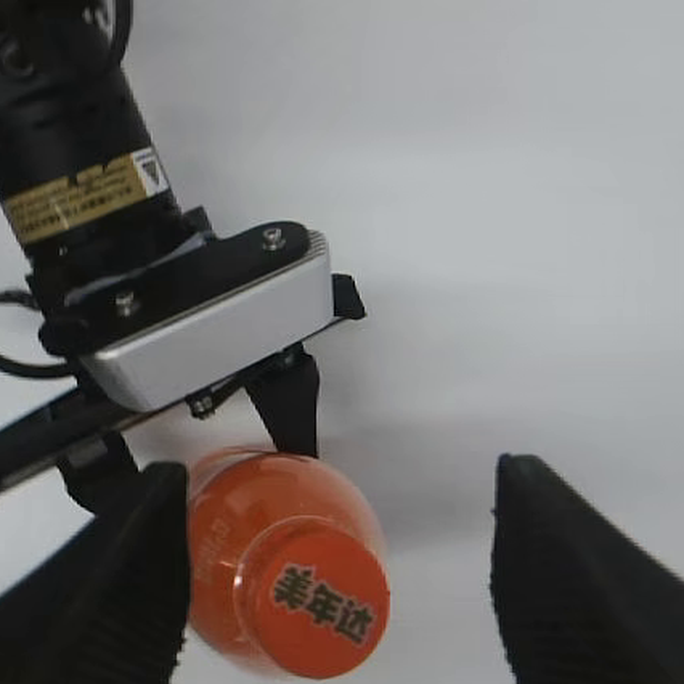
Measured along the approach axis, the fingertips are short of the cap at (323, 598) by 2.6 cm.
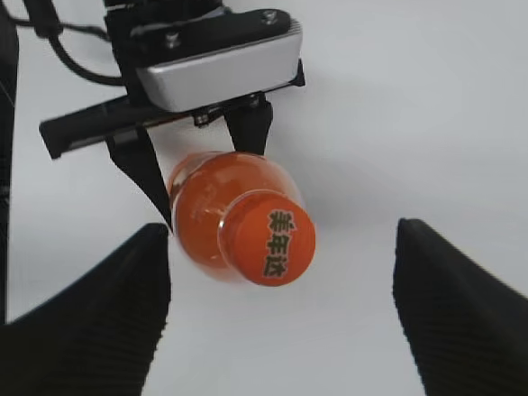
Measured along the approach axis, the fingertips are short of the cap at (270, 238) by 2.0 cm.
